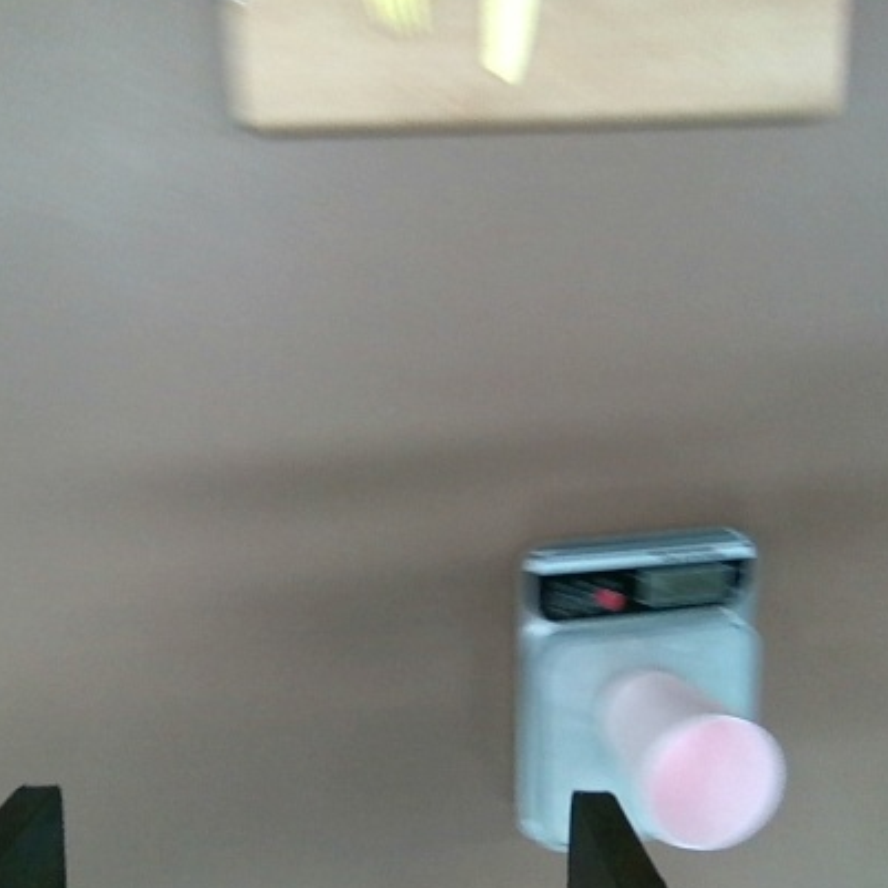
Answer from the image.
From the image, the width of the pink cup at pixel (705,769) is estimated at 2.7 inches.
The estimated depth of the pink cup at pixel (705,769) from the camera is 17.3 inches.
